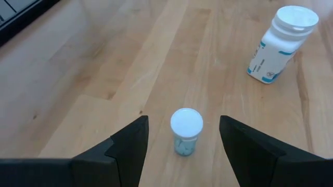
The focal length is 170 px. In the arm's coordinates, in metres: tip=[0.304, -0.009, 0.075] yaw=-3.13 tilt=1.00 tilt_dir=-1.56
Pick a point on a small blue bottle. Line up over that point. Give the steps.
Small blue bottle: pixel (186, 131)
Where the gripper would land: (181, 141)
Offset right in the image ≈ 0.005 m
Offset up in the image ≈ 0.006 m
Image right, in the arm's axes = (cos(yaw), sin(yaw)) = (cos(-3.13), sin(-3.13)) = (-1.000, -0.012)
Image up, in the arm's axes = (-sin(yaw), cos(yaw)) = (0.012, -1.000)
Move = offset right · image right + offset up · image up = 0.005 · (-1.000, -0.012) + 0.006 · (0.012, -1.000) = (-0.005, -0.006) m
New position = tip + move = (0.304, -0.009) + (-0.005, -0.006) = (0.299, -0.015) m
Distance to move = √((-0.005)² + (-0.006)²) = 0.008 m
Lined up before the move (within 0.02 m)? 0.008 < 0.02, so yes
